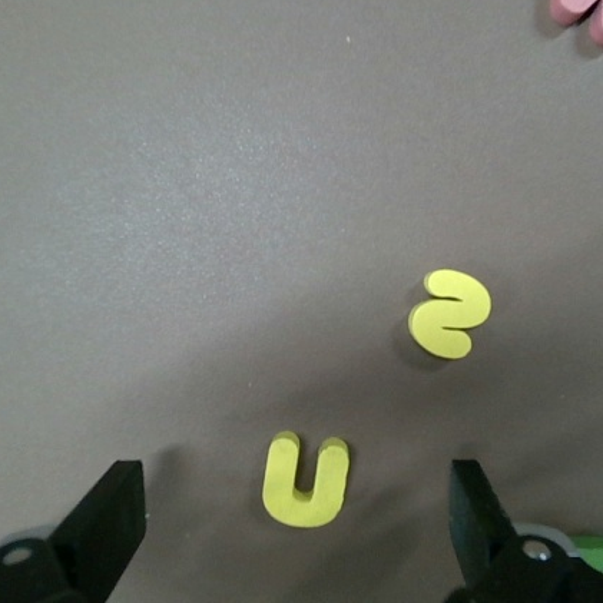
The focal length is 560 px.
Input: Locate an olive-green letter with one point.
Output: 593,547
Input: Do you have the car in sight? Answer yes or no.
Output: No
